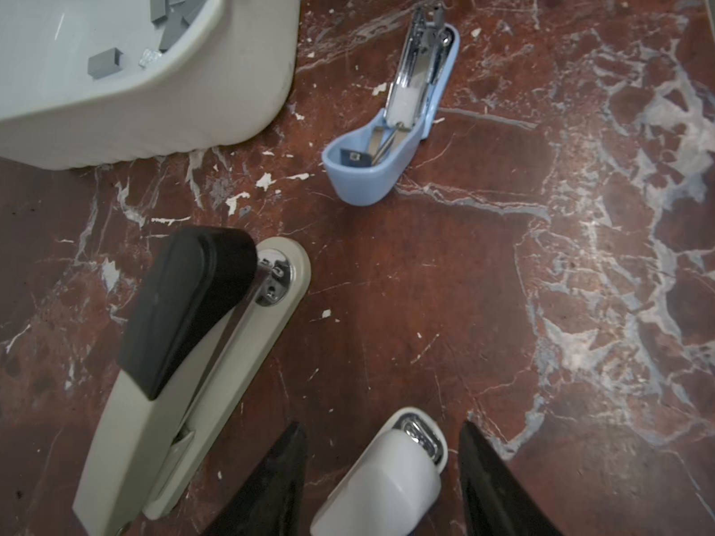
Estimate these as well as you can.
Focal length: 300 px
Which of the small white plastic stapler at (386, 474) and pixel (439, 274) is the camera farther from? pixel (439, 274)
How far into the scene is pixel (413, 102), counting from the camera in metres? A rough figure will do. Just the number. 0.14
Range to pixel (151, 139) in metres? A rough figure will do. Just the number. 0.18
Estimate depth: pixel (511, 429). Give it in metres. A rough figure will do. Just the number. 0.12
